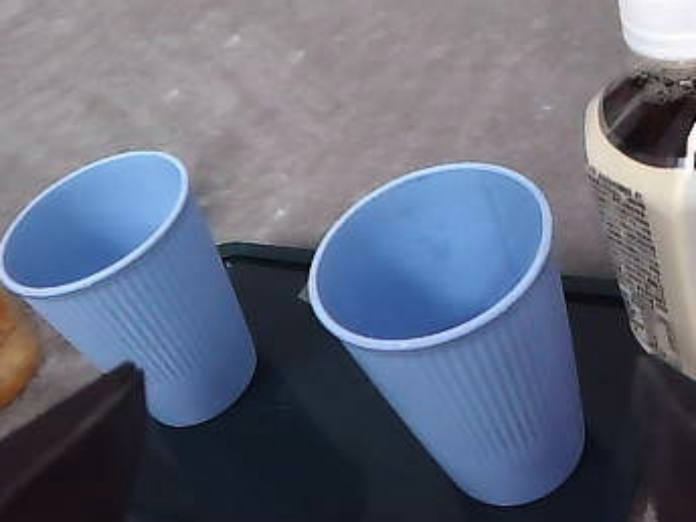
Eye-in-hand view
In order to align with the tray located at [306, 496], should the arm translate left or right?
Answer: left
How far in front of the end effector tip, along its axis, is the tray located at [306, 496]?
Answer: 18.8 cm
